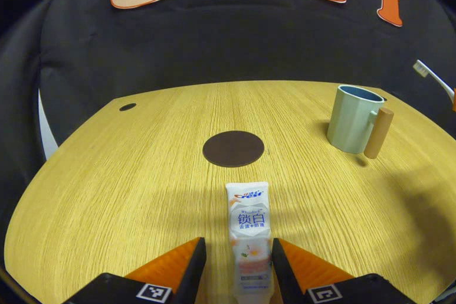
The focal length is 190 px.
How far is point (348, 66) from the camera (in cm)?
55.5
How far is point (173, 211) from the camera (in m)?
0.200
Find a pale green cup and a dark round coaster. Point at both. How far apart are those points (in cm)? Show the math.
Pale green cup: at (353, 118), depth: about 23.1 cm
Dark round coaster: at (233, 148), depth: about 29.0 cm
Difference across the image: about 18.1 cm
Depth difference = 29.0 - 23.1 = 5.9 cm
Total distance = sqrt(difference across the image^2 + depth difference^2) = sqrt(18.1^2 + 5.9^2) = 19.0 cm
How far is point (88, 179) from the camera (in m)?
0.245
